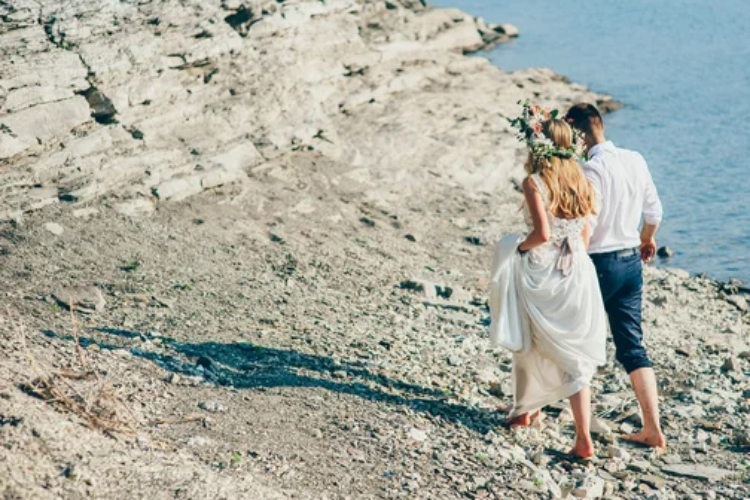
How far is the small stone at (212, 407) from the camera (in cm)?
688.3
